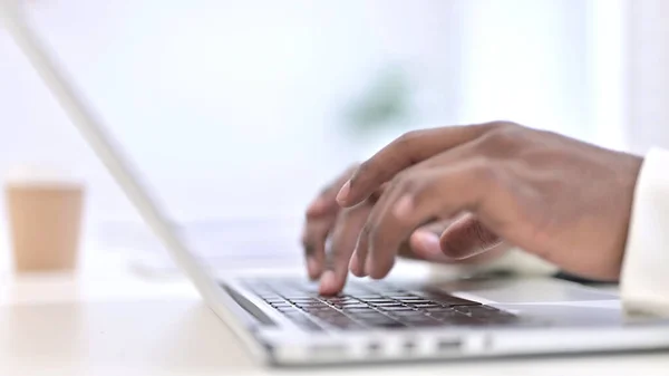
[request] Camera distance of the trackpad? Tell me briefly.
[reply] From the viewpoint of this photo, the trackpad is 28.1 in away.
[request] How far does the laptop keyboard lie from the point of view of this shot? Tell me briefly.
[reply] The laptop keyboard has a depth from the camera of 24.4 in.
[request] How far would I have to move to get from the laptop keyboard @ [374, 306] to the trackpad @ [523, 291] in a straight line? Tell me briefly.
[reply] A string stretched from the laptop keyboard @ [374, 306] to the trackpad @ [523, 291] would measure 4.9 in.
